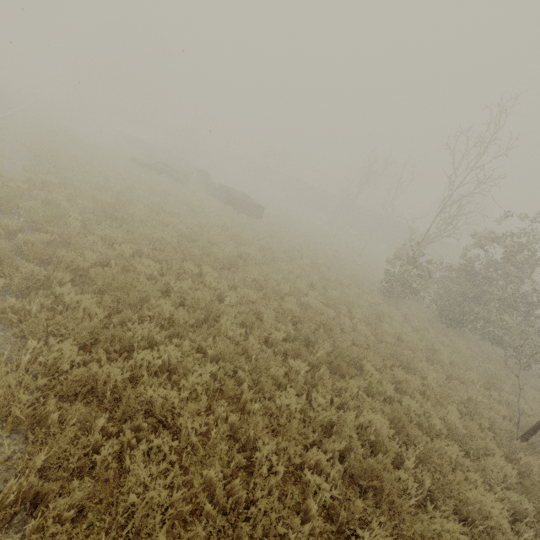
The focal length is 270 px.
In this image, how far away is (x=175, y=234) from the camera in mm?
10914

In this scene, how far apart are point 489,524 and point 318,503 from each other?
10.1 ft

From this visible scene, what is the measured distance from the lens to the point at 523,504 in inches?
203

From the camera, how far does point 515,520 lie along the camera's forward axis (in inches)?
208

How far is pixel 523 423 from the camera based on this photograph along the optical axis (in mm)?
8242

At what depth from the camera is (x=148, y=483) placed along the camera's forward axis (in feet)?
9.68

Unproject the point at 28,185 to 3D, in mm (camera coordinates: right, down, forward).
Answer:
(-8366, -2935, 9344)

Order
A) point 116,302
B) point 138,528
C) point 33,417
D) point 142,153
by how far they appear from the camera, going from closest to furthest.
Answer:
point 138,528
point 33,417
point 116,302
point 142,153

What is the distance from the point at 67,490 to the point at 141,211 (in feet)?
35.0

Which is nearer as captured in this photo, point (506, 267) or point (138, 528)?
point (138, 528)

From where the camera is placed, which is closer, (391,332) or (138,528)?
(138,528)

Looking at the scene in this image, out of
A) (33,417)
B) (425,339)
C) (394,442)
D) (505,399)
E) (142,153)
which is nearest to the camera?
(33,417)

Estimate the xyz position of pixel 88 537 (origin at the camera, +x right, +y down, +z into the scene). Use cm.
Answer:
(-187, 275, 278)

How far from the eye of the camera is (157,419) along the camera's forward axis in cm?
419

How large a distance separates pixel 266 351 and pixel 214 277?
9.86 feet

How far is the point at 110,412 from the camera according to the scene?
4004mm

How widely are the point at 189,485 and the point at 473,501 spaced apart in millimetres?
4772

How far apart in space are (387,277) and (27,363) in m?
16.4

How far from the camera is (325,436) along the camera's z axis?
522cm

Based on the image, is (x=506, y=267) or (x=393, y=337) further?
(x=506, y=267)

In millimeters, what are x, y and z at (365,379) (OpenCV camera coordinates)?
(2488, 2839, 7016)

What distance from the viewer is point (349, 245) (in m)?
31.2

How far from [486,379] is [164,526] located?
12.1m
